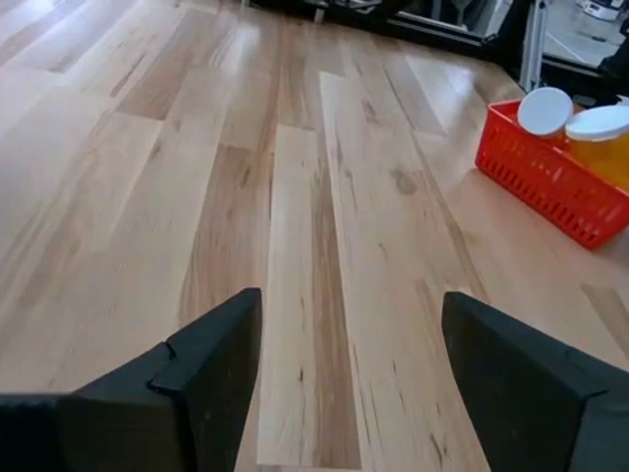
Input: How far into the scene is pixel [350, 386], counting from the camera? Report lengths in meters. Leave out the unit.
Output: 0.203
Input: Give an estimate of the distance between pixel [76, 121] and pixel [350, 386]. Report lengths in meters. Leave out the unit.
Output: 0.265
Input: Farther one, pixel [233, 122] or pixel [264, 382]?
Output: pixel [233, 122]
